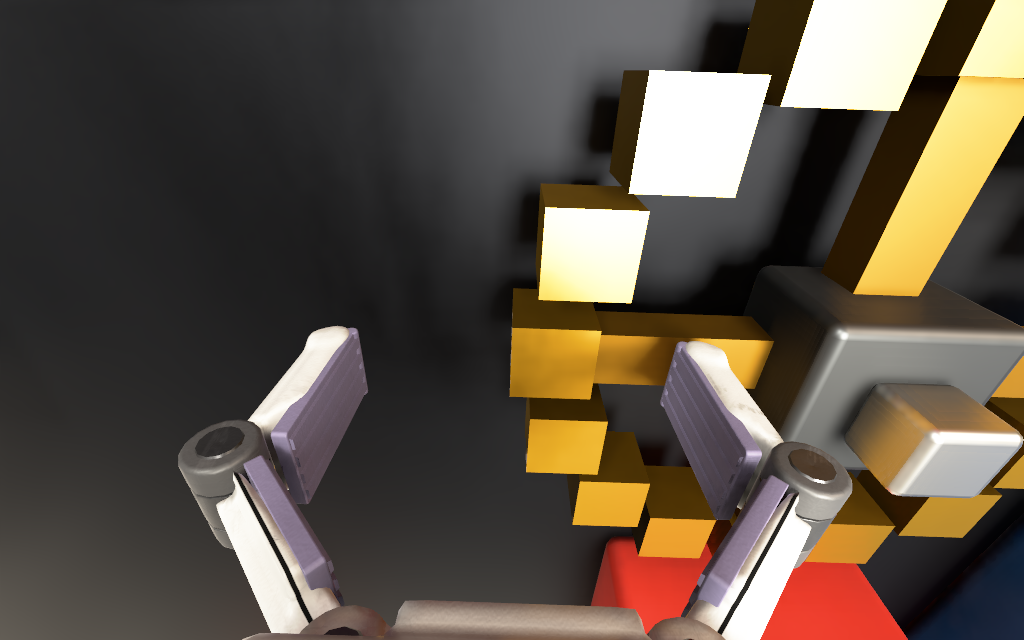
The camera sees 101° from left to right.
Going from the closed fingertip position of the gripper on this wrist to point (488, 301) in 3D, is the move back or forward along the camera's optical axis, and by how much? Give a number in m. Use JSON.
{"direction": "forward", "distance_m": 0.048}

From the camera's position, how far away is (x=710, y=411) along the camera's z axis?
0.350ft

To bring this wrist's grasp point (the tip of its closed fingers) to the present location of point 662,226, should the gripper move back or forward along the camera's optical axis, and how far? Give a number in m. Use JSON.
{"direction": "forward", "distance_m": 0.030}

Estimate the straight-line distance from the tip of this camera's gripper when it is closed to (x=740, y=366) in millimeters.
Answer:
77

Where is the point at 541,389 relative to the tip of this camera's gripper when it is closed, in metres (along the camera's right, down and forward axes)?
(0.009, 0.010, 0.010)

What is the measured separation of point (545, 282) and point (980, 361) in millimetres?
121

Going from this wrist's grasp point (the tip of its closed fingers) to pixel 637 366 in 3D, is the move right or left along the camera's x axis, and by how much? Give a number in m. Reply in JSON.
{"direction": "right", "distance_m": 0.042}

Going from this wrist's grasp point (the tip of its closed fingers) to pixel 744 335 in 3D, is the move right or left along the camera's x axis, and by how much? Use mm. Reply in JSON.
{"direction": "right", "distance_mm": 76}

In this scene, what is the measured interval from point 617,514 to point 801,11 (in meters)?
0.174

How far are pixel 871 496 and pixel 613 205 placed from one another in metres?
0.197

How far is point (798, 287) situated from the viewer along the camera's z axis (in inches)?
5.25

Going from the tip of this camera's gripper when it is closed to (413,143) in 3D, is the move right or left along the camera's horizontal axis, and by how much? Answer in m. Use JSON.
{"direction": "left", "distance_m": 0.036}

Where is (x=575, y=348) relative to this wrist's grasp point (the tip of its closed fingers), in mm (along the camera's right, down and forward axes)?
(19, -5, 1)

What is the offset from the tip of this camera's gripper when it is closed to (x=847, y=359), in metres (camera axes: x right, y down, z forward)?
(0.091, -0.003, -0.018)

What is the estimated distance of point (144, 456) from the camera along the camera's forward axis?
0.773ft

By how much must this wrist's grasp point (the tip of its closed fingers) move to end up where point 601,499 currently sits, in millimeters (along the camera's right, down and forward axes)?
(35, 60, 39)

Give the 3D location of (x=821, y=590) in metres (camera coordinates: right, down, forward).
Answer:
(0.172, 0.151, 0.237)

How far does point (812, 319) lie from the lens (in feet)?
0.401

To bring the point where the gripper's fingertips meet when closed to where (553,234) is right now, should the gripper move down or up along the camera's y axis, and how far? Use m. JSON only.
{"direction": "up", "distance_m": 0.038}

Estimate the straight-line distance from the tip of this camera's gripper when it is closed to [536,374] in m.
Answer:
0.011
